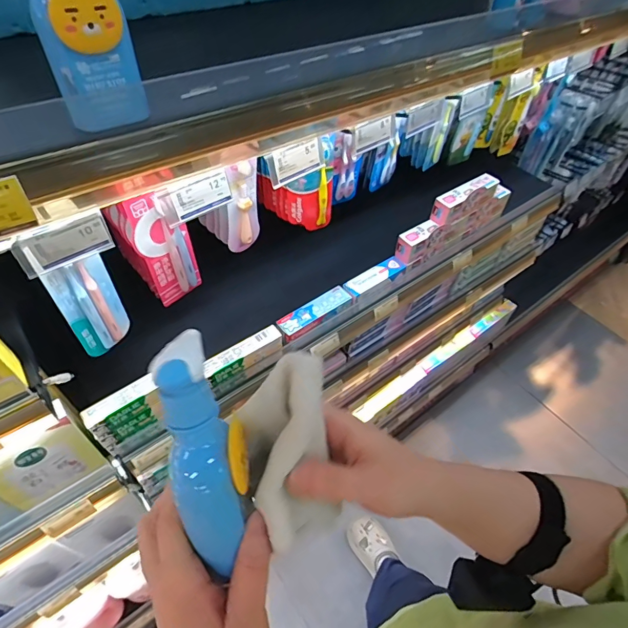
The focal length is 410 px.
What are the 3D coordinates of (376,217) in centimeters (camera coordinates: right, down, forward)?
(14.2, -22.0, 93.6)

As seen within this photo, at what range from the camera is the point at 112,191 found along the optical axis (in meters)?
0.507

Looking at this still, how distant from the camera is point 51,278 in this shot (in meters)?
0.472

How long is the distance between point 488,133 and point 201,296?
847 millimetres

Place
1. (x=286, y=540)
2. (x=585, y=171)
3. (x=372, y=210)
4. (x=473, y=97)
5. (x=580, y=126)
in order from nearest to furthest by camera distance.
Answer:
(x=286, y=540)
(x=473, y=97)
(x=372, y=210)
(x=580, y=126)
(x=585, y=171)

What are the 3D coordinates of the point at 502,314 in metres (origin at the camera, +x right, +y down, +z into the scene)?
(0.747, 0.003, 1.625)

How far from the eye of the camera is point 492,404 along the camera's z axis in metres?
1.862

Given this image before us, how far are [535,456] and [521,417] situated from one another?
171 millimetres

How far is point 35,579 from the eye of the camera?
70.7 cm

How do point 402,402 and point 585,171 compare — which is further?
point 585,171

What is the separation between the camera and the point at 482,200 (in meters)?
0.886

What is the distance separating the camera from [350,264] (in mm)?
916

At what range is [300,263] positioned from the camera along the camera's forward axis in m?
0.900

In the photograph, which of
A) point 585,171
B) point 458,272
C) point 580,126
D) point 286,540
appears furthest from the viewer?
point 585,171

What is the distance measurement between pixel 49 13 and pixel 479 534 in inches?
18.37

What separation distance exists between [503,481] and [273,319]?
0.636 meters

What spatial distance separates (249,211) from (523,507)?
579mm

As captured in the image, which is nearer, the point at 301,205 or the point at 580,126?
the point at 301,205

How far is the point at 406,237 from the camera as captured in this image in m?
0.825

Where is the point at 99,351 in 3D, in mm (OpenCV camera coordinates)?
(-306, 54, 586)

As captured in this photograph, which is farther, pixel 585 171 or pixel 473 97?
pixel 585 171

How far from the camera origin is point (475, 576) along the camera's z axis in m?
0.328
